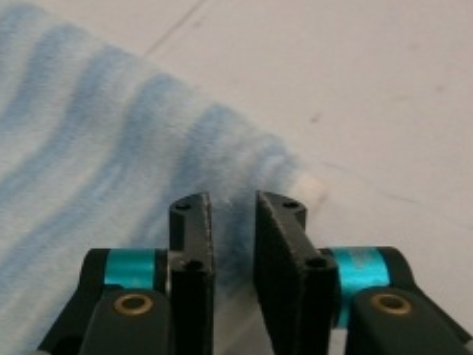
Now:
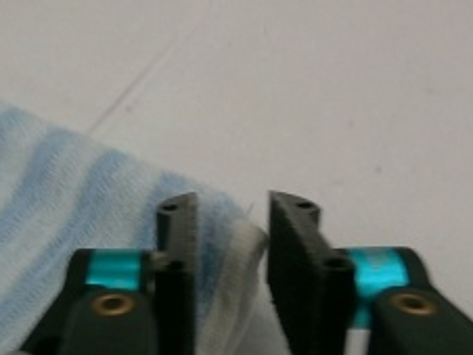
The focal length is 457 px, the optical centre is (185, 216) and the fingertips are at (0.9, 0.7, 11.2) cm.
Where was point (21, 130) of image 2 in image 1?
[79, 42]
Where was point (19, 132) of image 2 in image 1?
[76, 44]
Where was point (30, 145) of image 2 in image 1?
[85, 57]
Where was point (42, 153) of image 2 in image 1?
[97, 67]
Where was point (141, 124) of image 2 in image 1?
[206, 40]
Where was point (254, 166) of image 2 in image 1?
[310, 93]
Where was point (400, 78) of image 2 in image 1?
[462, 8]
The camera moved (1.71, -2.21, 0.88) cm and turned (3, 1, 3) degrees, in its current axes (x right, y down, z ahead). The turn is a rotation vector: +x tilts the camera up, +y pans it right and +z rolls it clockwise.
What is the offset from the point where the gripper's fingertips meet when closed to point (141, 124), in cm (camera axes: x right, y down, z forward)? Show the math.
Same point in image 1: (206, 40)
Lens distortion: small
Without the rotation = (206, 40) rotated by (-3, -1, -3) degrees = (189, 66)
Parallax in y = 66 − 124 = -58 px
Pixels from centre = 66 − 216 = -150 px
Depth = (focal length × move down − pixels from centre × move ahead) / parallax = (457 × (-2.21) − (-150) × 0.88) / (-58) = (-1009.97 − (-132)) / (-58) = -877.97 / (-58) = 15.1 cm
Right of the camera = (x − centre x) × depth / focal length = (141 − 185) × 15.1 / 457 = -1.5 cm
Down from the camera = (y − centre y) × depth / focal length = (124 − 216) × 15.1 / 457 = -3.0 cm
Offset = (right, down, depth) − fingertips = (-1.5, -3.0, 15.1) − (0.9, 0.7, 11.2) = (-2.4, -3.7, 3.9) cm
Would the fingertips close on that exact spot? no
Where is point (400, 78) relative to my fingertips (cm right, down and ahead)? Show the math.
Same point in image 1: (462, 8)
Lens distortion: small
Without the rotation = (462, 8) rotated by (-3, -1, -3) degrees = (435, 25)
Parallax in y = 25 − 78 = -53 px
Pixels from centre = 25 − 216 = -191 px
Depth = (focal length × move down − pixels from centre × move ahead) / parallax = (457 × (-2.21) − (-191) × 0.88) / (-53) = (-1009.97 − (-168.08)) / (-53) = -841.89 / (-53) = 15.9 cm
Right of the camera ≈ 7.6 cm
Down from the camera ≈ -4.9 cm
Offset = (right, down, depth) − fingertips = (7.6, -4.9, 15.9) − (0.9, 0.7, 11.2) = (6.7, -5.6, 4.7) cm
Would the fingertips close on that exact spot? no
